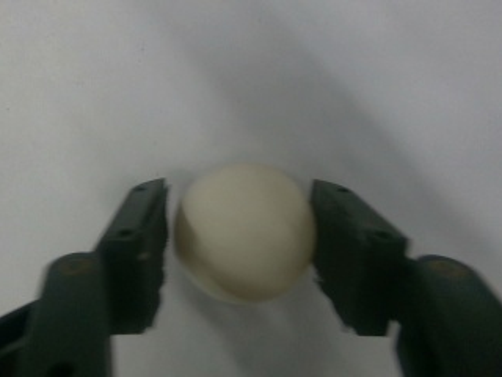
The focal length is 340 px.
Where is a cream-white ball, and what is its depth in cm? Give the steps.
Position in the image: (243, 226)
Endpoints: (176, 233), (314, 233)
Size in pixels = 314 - 176 = 138 px
Real size ~ 3.6 cm
Depth = focal length * real size / size in pixels = 340 * 3.6 / 138 = 8.9 cm
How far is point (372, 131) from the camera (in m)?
0.12
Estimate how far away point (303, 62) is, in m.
0.12
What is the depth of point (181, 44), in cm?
12.1
